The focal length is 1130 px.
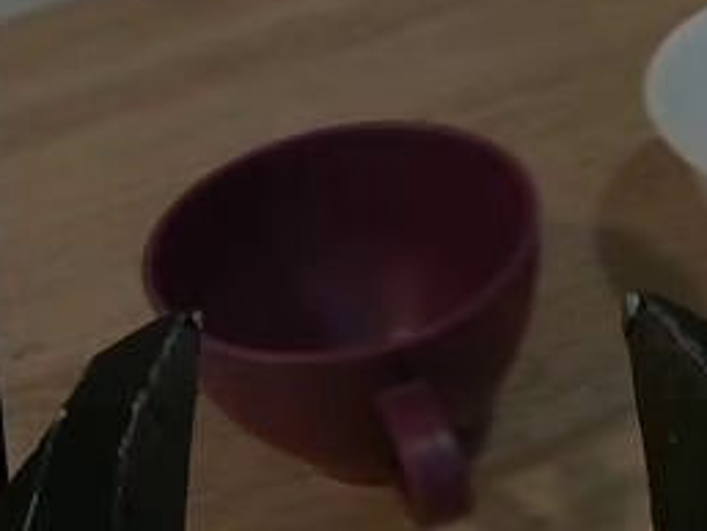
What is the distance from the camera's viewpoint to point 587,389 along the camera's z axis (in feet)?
0.983

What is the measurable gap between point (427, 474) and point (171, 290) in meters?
0.087

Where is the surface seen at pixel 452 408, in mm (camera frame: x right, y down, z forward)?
(22, 32, 257)

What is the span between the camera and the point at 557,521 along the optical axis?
0.268 m

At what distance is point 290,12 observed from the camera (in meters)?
0.534

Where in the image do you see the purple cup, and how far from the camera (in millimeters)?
(350, 268), 306 millimeters

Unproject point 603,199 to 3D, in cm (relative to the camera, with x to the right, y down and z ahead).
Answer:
(8.0, -2.2, 36.3)

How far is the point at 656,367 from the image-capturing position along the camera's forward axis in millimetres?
102

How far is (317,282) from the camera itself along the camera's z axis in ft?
1.002

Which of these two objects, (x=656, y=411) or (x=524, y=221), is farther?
(x=524, y=221)

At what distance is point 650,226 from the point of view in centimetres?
34.7

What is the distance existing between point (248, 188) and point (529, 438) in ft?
0.322

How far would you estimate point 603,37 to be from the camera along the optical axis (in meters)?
0.456

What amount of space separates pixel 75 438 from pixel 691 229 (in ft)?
0.945

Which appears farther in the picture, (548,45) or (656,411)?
(548,45)

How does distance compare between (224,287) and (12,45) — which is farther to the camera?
(12,45)

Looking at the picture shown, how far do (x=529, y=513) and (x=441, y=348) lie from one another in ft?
0.186

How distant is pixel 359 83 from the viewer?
462mm
